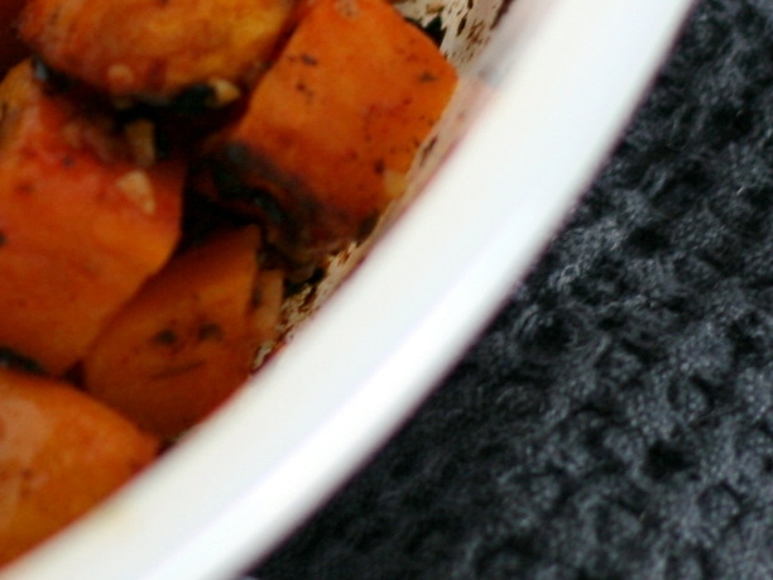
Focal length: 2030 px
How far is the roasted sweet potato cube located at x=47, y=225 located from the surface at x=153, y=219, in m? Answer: 0.010
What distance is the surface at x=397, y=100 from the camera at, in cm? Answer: 20.6
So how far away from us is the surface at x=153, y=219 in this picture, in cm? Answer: 19.8
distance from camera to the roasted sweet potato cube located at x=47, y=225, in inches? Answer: 7.8
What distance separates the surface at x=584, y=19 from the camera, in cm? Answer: 19.4
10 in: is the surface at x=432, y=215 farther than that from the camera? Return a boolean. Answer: false
